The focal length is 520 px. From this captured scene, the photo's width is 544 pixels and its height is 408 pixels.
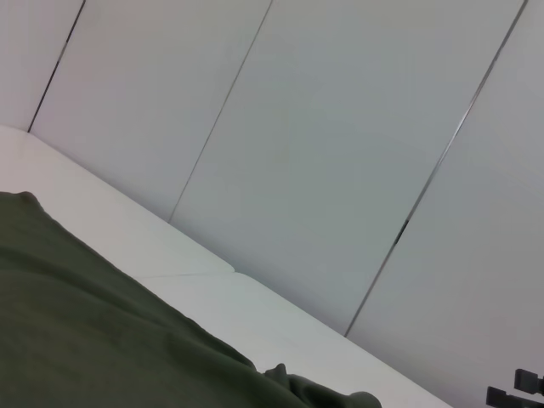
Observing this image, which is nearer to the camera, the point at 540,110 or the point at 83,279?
the point at 83,279

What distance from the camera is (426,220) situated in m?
0.810

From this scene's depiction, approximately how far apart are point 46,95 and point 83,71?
0.102 meters

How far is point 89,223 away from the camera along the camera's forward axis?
73.9 centimetres

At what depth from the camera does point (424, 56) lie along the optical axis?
82.3 centimetres

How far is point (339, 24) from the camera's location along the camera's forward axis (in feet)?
2.883

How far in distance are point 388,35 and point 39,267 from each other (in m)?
0.635

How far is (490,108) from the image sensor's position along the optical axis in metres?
0.783

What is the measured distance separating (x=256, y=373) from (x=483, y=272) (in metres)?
0.462

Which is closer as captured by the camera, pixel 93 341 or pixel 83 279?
pixel 93 341

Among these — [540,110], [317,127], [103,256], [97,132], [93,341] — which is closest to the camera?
[93,341]

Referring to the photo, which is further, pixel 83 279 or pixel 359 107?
pixel 359 107

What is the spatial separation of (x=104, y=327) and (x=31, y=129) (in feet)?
2.584

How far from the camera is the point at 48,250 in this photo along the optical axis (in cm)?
56.0

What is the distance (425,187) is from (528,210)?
5.76 inches

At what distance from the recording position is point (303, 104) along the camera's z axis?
898 millimetres

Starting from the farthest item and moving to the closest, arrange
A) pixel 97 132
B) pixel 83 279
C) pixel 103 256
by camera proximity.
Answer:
pixel 97 132
pixel 103 256
pixel 83 279

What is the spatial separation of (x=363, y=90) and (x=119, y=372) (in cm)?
62.0

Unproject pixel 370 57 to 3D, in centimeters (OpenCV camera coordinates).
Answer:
(17.0, -24.8, 85.6)

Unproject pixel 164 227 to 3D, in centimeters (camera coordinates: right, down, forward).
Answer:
(-17.9, 3.4, 91.0)

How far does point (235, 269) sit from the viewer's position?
877 mm

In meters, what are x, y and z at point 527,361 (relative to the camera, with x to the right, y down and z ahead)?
(0.372, 0.220, 0.745)

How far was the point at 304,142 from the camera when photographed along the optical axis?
0.893 m
